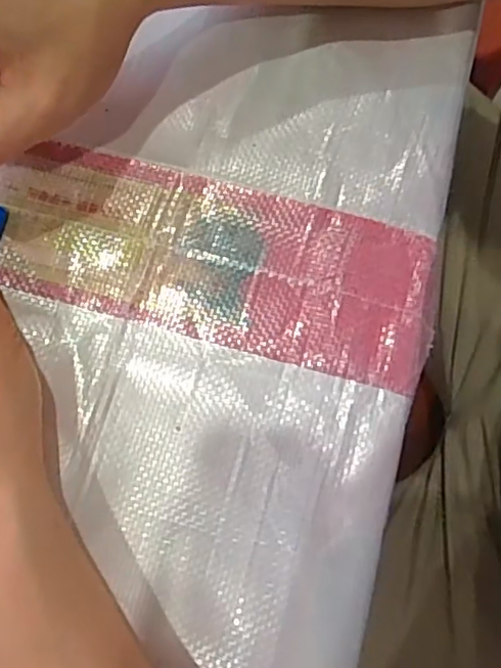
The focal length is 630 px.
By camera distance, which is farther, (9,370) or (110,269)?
(110,269)

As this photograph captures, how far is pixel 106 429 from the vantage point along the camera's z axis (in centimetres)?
26.8

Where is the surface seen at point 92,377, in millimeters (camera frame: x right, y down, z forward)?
(-70, 19, 272)

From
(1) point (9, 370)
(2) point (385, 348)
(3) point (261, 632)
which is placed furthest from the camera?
(2) point (385, 348)

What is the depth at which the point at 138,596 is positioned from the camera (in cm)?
26.7

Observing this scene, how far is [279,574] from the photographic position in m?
0.27

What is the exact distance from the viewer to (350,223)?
0.964 ft

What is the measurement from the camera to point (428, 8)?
1.028ft

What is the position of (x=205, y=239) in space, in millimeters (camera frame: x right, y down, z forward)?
(-22, -44, 287)

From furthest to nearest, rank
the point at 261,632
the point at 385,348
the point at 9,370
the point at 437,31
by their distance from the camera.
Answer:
1. the point at 437,31
2. the point at 385,348
3. the point at 261,632
4. the point at 9,370

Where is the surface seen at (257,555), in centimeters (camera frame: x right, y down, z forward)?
(0.1, 9.0, 26.8)

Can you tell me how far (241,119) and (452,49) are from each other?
0.12m

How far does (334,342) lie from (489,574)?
0.24 meters

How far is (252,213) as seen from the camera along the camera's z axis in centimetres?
29.0

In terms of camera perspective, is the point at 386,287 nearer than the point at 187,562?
No

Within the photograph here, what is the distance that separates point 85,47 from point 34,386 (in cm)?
12.9

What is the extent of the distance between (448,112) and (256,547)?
22.3cm

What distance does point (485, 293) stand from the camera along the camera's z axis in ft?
1.74

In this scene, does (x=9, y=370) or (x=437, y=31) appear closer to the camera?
(x=9, y=370)

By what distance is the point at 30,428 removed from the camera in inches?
9.01

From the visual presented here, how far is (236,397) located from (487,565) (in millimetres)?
255

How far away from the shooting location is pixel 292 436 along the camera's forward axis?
278 millimetres

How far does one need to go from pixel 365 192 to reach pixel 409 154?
30mm
